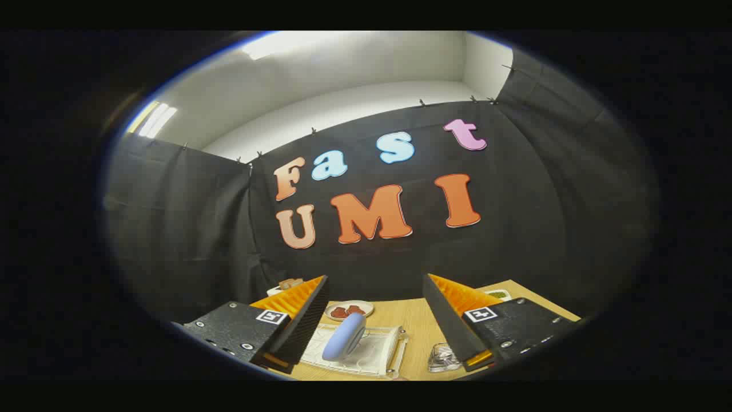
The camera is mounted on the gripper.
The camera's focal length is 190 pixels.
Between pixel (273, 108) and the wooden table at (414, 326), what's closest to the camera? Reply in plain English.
It looks like the wooden table at (414, 326) is nearer.
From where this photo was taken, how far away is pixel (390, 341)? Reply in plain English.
Estimated at 396 mm.
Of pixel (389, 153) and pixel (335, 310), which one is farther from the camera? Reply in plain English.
Pixel (389, 153), I'd say.
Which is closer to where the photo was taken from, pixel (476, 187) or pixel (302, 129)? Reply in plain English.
Pixel (476, 187) is closest.
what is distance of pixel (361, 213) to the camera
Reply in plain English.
That's 835 mm.
